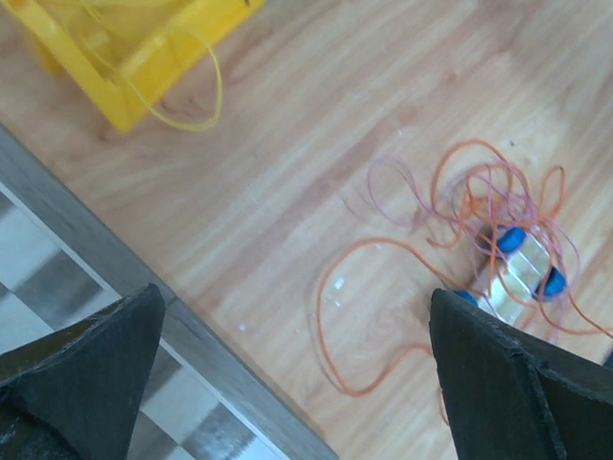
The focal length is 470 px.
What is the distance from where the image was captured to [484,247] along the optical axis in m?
0.354

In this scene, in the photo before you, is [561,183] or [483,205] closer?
[483,205]

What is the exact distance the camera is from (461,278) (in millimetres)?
345

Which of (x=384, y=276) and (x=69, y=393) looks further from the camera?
(x=384, y=276)

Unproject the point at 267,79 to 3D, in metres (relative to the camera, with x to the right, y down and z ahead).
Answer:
(-0.025, -0.097, 0.305)

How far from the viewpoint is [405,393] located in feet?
1.063

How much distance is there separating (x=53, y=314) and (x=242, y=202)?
0.403 ft

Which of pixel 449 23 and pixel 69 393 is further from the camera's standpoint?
pixel 449 23

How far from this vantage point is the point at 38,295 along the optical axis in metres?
0.231

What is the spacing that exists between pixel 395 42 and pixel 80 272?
0.846 feet

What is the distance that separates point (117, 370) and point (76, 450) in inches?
0.90

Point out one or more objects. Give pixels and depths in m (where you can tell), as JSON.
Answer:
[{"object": "yellow cable", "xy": [219, 88]}, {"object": "yellow bin", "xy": [156, 43], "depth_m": 0.237}]

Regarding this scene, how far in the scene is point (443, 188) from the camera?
1.129ft

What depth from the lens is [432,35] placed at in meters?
0.349

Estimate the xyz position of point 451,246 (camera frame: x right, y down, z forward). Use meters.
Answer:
(0.106, 0.012, 0.344)

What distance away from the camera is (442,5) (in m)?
0.354

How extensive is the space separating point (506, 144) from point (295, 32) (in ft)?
0.597

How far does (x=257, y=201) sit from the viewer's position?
298 mm
